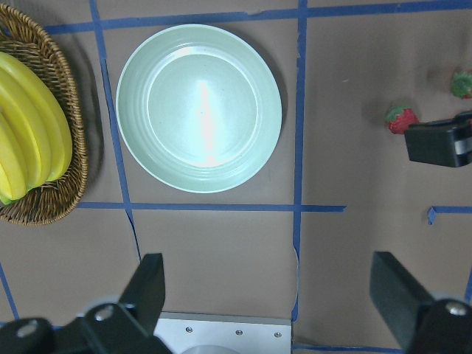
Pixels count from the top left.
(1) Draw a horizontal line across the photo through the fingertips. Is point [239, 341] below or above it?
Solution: below
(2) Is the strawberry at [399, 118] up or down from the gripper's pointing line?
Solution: up
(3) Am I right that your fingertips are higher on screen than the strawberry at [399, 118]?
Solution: no
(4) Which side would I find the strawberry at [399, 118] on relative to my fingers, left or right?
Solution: right
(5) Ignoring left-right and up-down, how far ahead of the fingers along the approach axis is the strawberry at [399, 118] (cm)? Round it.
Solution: 24
